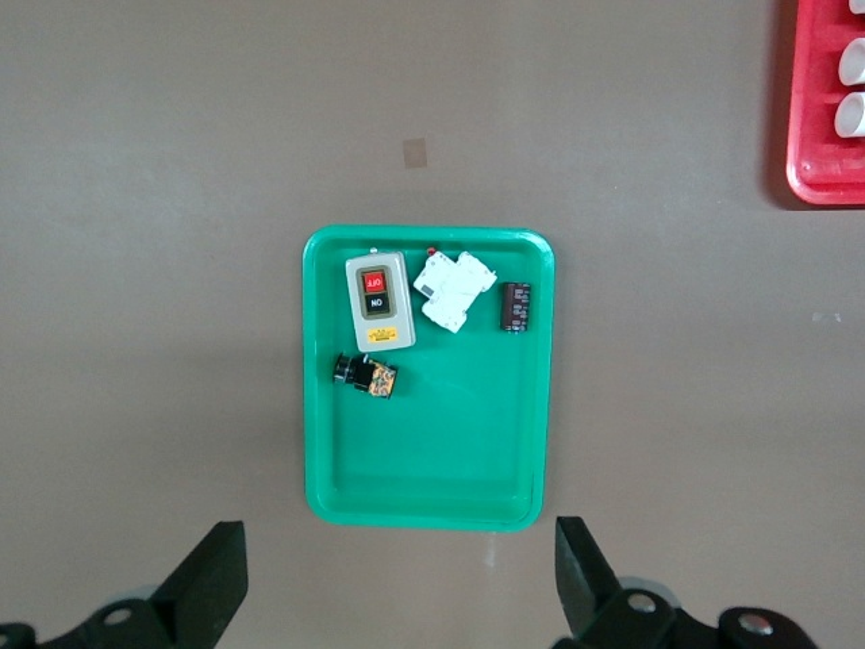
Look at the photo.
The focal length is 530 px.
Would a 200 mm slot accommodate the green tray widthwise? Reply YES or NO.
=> NO
